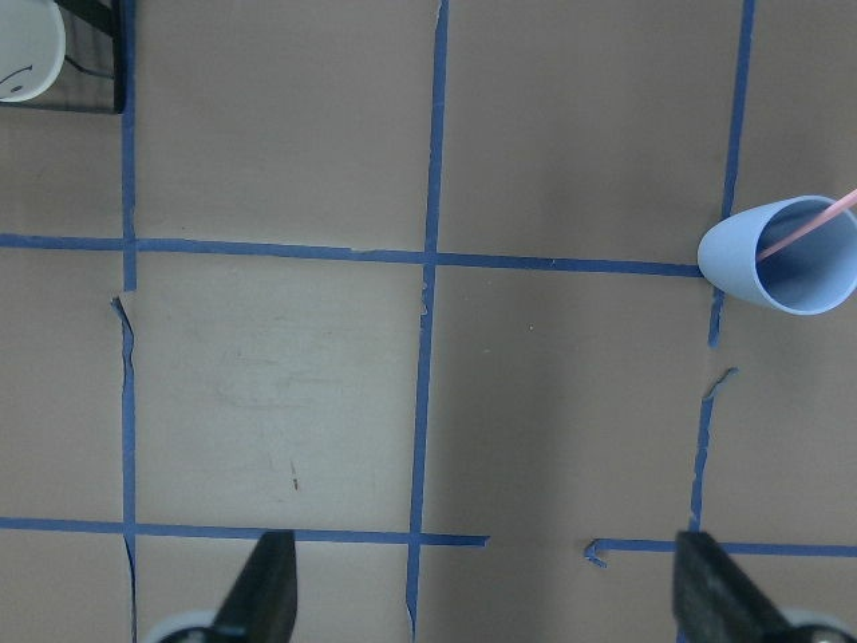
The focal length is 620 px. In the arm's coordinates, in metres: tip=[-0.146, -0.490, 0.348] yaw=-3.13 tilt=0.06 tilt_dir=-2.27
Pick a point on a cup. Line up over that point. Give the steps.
Cup: at (805, 280)
Spot straight below the gripper: (434, 364)
Gap right in the picture ≈ 0.275 m
Gap up in the picture ≈ 0.064 m
Picture right, in the arm's axes = (cos(yaw), sin(yaw)) = (cos(-3.13), sin(-3.13)) = (-1.000, -0.012)
Picture up, in the arm's axes = (-sin(yaw), cos(yaw)) = (0.012, -1.000)
Move = gap right × picture right + gap up × picture up = 0.275 × (-1.000, -0.012) + 0.064 × (0.012, -1.000) = (-0.274, -0.067) m
Target = tip + move = (-0.146, -0.490) + (-0.274, -0.067) = (-0.420, -0.557) m
Distance to move = √((-0.274)² + (-0.067)²) = 0.282 m
Lined up before moving (within 0.02 m)? 0.282 ≥ 0.02, so no
